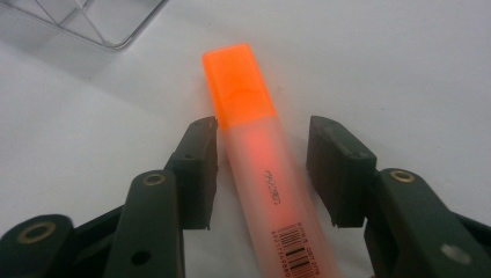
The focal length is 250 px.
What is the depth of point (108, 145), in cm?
11.5
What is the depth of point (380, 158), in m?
0.110
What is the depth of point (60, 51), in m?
0.137
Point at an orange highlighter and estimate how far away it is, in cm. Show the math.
Pixel: (261, 168)
Opposite edges: (234, 177), (292, 157)
Size in pixels = sqrt((292 - 234)^2 + (177 - 157)^2) = 61 px
Real size: about 2.3 cm
Depth = focal length * real size / size in pixels = 250 * 2.3 / 61 = 9.4 cm
